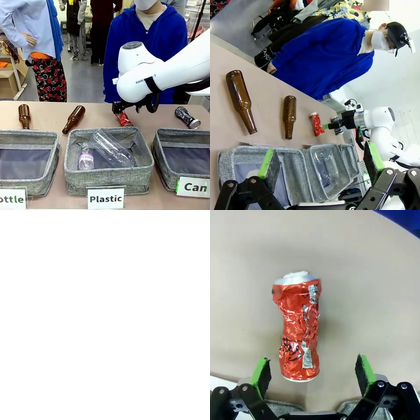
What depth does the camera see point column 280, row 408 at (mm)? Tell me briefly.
Somewhere near 213 mm.
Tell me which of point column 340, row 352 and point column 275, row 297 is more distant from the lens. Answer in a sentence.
Point column 340, row 352 is more distant.
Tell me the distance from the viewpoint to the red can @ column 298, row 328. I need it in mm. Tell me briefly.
178 mm.
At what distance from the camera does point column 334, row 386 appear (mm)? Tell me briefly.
Around 252 mm.
